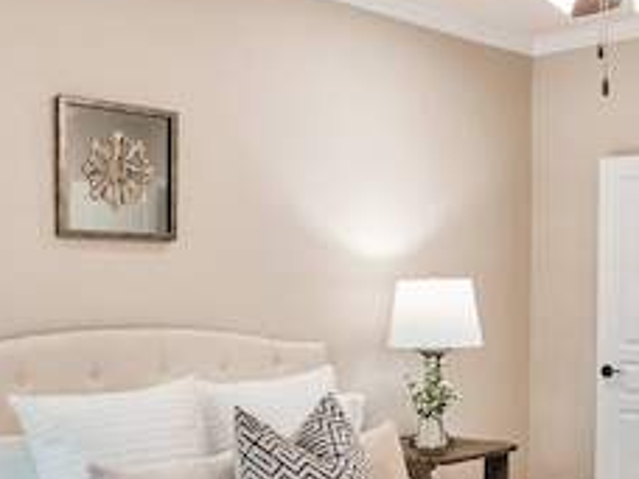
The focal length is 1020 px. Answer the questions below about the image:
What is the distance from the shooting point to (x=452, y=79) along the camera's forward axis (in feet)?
16.8

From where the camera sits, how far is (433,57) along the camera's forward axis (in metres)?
5.02

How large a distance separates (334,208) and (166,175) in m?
0.90

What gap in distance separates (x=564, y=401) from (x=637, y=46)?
6.15 ft

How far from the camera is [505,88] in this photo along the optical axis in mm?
5411

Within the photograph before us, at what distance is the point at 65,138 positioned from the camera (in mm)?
3604

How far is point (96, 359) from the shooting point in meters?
3.56

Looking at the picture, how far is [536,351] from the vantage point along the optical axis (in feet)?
17.9

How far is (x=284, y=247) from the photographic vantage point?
4.31 metres

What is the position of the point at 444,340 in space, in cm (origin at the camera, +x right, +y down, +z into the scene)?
(55, 44, 437)

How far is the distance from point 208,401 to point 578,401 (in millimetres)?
2605

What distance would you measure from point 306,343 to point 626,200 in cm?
185

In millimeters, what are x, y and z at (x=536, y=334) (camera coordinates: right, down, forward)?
(1197, 525, 5474)

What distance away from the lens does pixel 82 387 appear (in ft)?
11.5

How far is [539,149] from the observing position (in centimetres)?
553

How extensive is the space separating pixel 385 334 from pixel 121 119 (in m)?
1.65

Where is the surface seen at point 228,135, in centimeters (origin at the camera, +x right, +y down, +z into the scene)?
(-35, -40, 413)

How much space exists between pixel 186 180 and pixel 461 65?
71.7 inches
